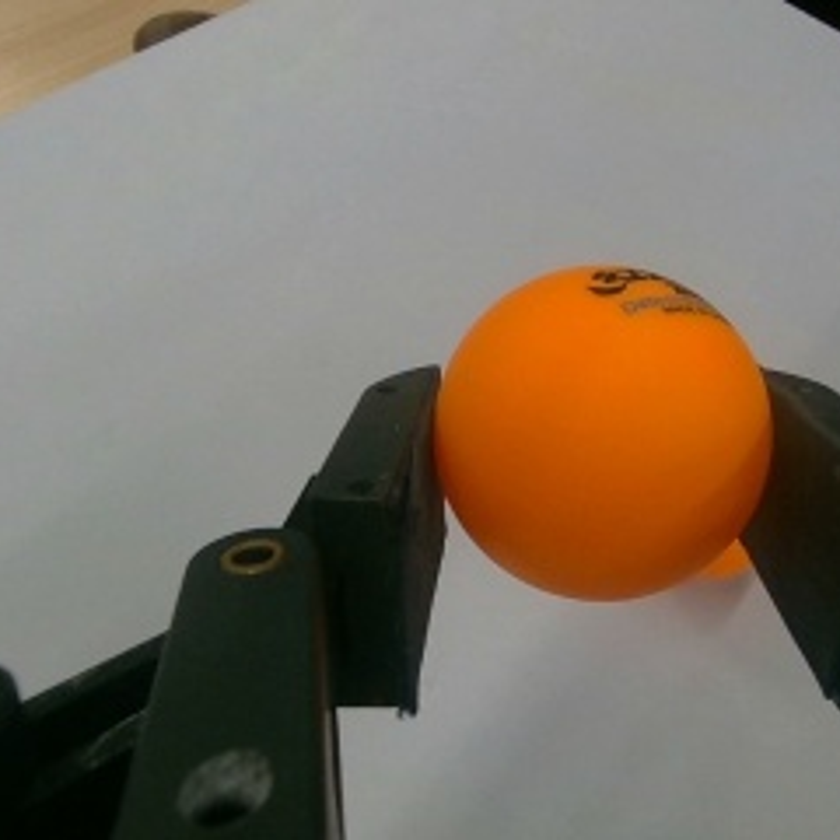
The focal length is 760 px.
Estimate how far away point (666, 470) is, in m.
0.082
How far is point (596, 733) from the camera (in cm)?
20.2
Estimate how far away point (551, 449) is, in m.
0.082
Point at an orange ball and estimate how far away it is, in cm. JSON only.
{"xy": [603, 414], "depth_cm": 8.1}
